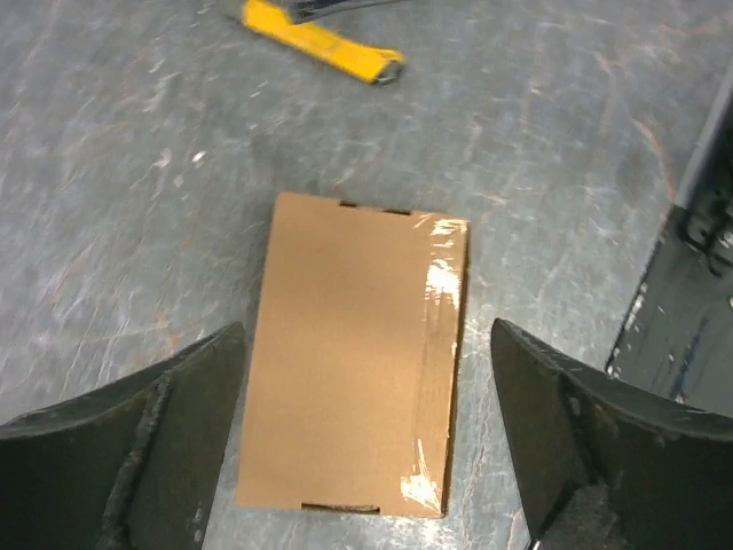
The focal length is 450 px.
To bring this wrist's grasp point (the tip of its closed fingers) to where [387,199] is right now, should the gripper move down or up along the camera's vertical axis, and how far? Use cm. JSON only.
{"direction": "up", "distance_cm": 7.8}

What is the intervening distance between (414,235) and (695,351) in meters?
0.26

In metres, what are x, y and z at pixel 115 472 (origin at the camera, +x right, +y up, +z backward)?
(-0.043, -0.033, -0.074)

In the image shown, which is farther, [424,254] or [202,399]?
[424,254]

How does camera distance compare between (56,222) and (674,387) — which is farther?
(674,387)

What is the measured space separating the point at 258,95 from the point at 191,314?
171mm

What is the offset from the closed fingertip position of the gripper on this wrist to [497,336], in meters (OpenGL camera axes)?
(0.042, 0.000, 0.007)

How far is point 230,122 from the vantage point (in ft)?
1.10

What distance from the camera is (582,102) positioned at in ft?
1.26

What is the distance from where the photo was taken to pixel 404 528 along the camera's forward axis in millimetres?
315

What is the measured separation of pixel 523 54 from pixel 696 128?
0.17 m

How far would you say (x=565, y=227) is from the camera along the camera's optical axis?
36.5 cm

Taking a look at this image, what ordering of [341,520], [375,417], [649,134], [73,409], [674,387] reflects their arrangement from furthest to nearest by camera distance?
[649,134], [674,387], [341,520], [375,417], [73,409]

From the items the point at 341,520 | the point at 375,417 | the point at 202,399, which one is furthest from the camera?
the point at 341,520

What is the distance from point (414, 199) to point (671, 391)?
0.843ft

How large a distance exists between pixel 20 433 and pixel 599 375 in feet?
0.35

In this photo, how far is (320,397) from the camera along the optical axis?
0.28m

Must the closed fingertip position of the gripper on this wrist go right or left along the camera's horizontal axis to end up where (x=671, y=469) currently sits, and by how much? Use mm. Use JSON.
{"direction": "right", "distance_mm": 43}

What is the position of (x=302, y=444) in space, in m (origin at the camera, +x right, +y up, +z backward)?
(-0.044, -0.104, -0.278)

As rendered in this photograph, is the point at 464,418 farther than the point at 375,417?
Yes

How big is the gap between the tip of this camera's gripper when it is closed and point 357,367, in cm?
14.6

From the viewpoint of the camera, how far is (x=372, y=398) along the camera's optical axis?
28.8 centimetres

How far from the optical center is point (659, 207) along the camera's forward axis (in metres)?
0.38

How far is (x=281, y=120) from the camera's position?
34.0cm

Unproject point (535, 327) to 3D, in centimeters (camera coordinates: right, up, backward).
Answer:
(12.6, -4.0, -35.0)

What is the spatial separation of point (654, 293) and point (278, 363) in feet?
1.00

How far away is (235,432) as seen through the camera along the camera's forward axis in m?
0.30
